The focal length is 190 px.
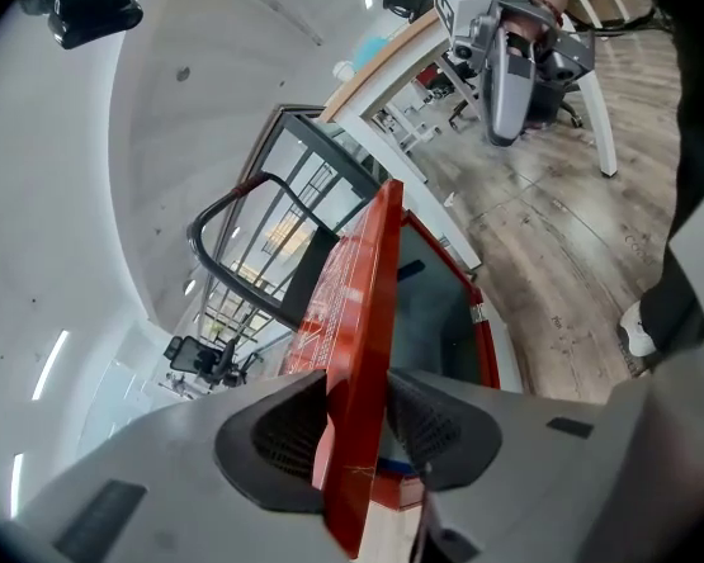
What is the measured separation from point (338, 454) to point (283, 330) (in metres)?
1.93

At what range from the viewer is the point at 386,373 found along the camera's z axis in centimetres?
10.1

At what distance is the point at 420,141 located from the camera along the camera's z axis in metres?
2.21

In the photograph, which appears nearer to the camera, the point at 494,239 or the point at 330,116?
the point at 330,116

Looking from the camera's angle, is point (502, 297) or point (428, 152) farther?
point (428, 152)

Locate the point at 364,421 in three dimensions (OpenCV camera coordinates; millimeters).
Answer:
(7, 74, 88)

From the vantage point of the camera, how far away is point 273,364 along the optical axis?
1.77m

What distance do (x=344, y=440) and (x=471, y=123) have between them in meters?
2.57

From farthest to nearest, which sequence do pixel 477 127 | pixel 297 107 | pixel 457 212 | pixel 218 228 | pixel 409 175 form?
pixel 477 127 → pixel 218 228 → pixel 457 212 → pixel 297 107 → pixel 409 175

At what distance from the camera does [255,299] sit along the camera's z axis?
426 millimetres

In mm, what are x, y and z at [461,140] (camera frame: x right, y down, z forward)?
(1052, -1361, 1439)

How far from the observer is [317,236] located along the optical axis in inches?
29.86

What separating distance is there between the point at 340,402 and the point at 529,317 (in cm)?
67.9

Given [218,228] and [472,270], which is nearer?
[472,270]

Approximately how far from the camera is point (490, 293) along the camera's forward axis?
62.4cm

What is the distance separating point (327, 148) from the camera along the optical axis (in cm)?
74.4

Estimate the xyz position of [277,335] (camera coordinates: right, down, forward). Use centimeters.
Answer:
(-78.9, 57.3, 191.7)

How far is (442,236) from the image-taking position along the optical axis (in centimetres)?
87.4

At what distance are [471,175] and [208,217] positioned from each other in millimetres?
1444

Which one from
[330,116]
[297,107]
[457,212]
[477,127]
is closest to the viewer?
[330,116]

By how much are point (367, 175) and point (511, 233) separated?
0.70m

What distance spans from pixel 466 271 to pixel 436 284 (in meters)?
0.49

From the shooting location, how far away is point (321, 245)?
2.463 ft
